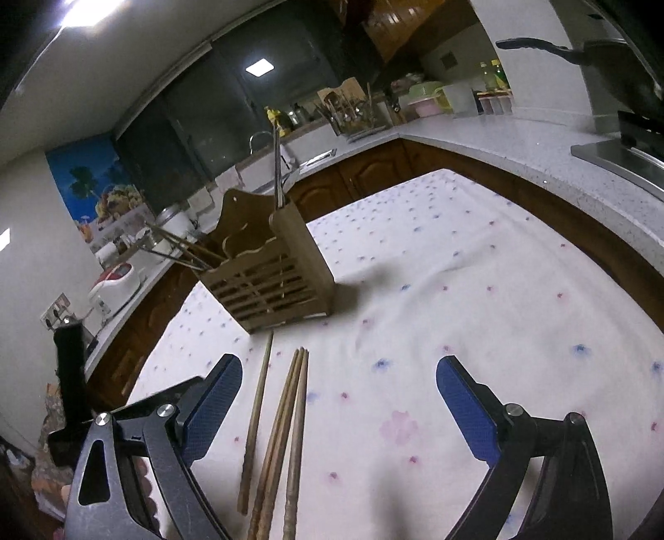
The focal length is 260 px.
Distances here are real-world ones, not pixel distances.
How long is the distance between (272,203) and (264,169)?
64.67 inches

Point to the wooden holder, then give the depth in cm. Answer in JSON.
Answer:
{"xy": [270, 278], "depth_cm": 28.8}

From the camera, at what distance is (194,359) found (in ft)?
1.220

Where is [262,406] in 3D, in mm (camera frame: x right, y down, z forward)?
(-78, 126, 239)

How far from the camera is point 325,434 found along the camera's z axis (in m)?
0.186

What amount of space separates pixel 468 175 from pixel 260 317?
57.3 cm

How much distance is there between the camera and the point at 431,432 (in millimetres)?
150

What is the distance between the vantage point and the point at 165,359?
42.0 centimetres

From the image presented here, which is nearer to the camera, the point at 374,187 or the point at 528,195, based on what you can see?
the point at 528,195

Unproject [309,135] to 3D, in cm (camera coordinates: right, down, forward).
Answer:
(-19.0, -102.8, 153.7)

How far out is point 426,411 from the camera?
16.5cm

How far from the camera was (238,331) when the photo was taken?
37.9 centimetres

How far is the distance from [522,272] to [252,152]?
2004mm

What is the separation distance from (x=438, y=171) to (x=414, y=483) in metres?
0.595

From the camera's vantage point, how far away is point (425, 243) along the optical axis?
1.083ft

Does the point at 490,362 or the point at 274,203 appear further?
the point at 274,203

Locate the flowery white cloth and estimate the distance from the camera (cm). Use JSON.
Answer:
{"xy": [457, 291], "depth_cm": 24.0}

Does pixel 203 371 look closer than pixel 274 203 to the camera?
No

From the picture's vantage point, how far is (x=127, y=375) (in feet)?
2.563
